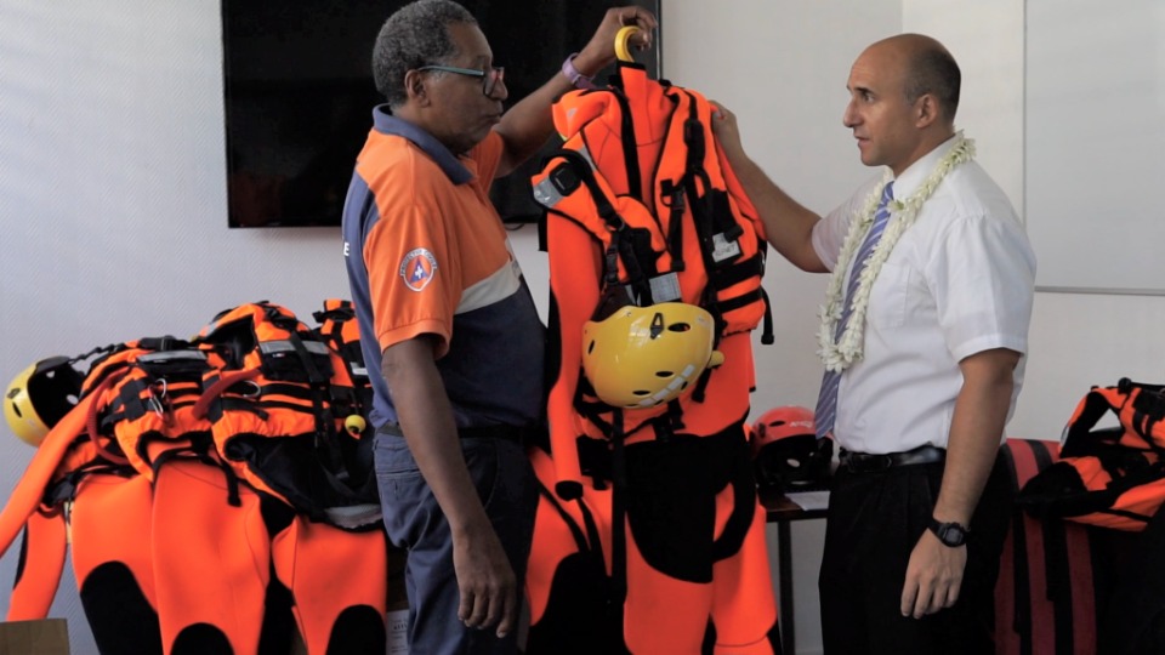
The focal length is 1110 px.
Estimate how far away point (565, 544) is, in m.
2.342
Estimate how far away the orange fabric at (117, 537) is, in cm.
230.7
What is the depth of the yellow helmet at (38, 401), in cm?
256.6
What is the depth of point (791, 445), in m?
2.701
